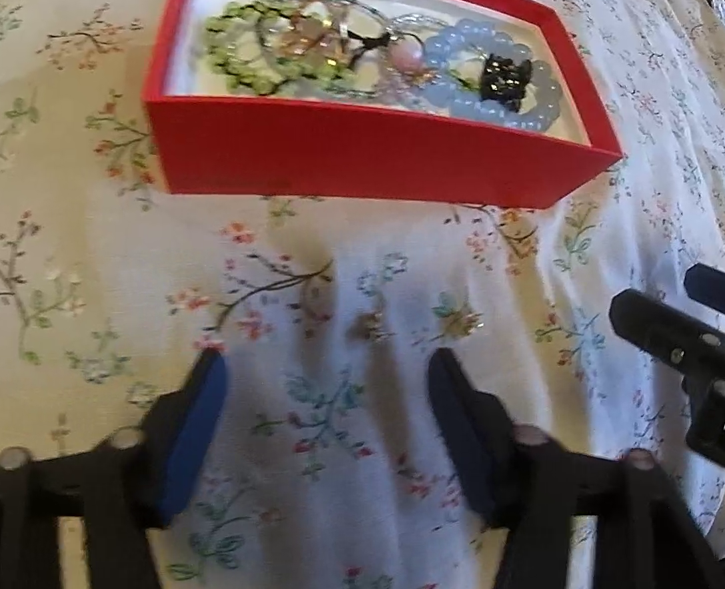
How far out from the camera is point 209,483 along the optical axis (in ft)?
0.394

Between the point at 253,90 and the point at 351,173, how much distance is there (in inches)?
1.83

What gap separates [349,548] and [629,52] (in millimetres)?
413

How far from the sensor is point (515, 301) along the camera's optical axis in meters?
0.176

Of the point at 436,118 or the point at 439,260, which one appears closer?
the point at 436,118

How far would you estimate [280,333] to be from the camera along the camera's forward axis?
14.2 cm

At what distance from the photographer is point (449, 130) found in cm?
12.0

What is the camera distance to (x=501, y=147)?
0.433 feet

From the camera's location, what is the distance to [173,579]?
10.6cm

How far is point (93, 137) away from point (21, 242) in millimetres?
52

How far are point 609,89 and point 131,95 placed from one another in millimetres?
303

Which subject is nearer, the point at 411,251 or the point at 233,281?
the point at 233,281

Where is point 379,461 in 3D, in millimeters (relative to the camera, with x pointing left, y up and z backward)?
(-7, -61, -141)

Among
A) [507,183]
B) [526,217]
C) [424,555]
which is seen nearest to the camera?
[424,555]

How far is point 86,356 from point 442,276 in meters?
0.140

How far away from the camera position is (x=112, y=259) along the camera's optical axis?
12.7cm

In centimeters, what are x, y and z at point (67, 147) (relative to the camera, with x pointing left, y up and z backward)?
(11.9, 5.8, -12.8)

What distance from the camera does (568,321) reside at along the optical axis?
17.9 cm

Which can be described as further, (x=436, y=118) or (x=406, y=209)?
(x=406, y=209)

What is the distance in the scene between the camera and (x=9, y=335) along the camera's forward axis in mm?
110

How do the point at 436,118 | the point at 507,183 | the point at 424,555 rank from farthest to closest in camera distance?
the point at 507,183
the point at 424,555
the point at 436,118

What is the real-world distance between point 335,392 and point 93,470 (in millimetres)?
92

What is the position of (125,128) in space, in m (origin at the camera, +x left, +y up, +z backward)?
(0.094, 0.065, -0.135)
